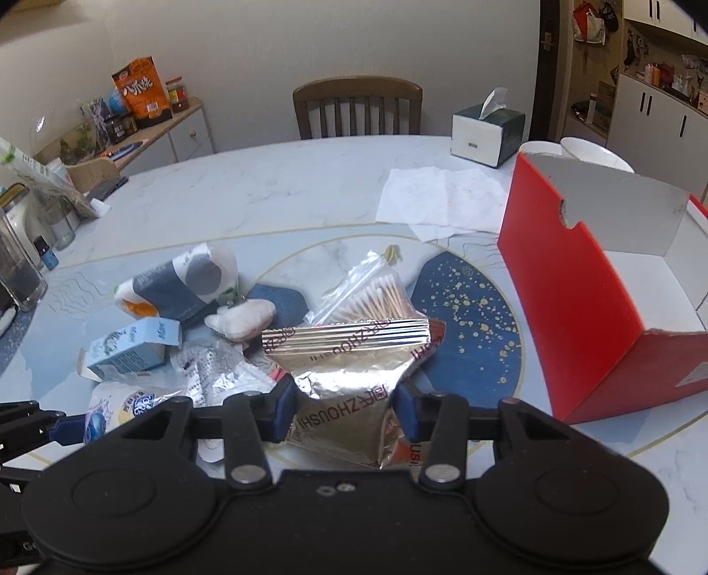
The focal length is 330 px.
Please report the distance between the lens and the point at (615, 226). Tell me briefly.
The point at (615, 226) sits about 0.278m away.

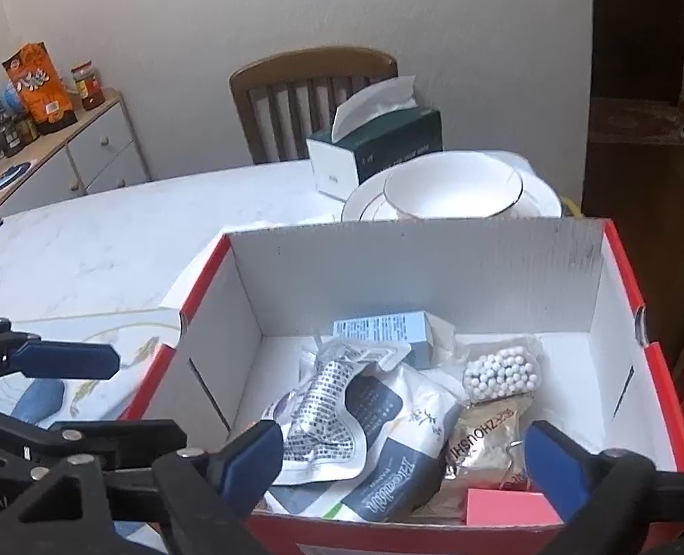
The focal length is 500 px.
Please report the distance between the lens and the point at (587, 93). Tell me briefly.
The point at (587, 93) sits about 1.154m away.

